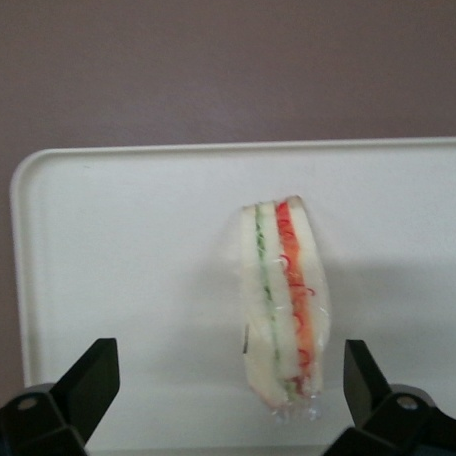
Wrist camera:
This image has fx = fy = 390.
- My fingers vs the sandwich at (280, 311): how far apart, left to right?
(a) 0.024 metres to the right (b) 0.024 metres to the left
- (a)
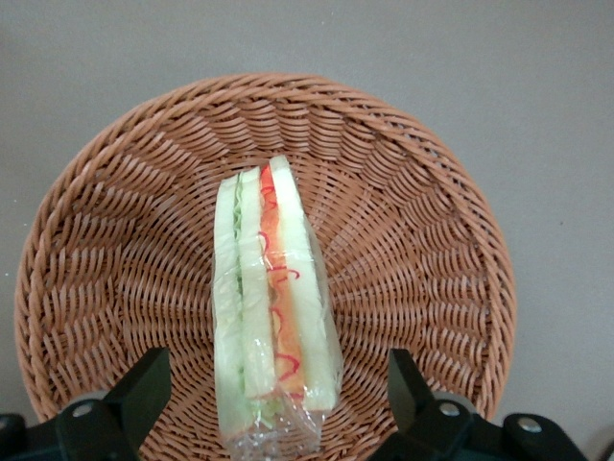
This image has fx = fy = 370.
- My fingers vs the sandwich at (273, 331): how far apart, left to right? I need it in m.
- 0.003 metres to the left
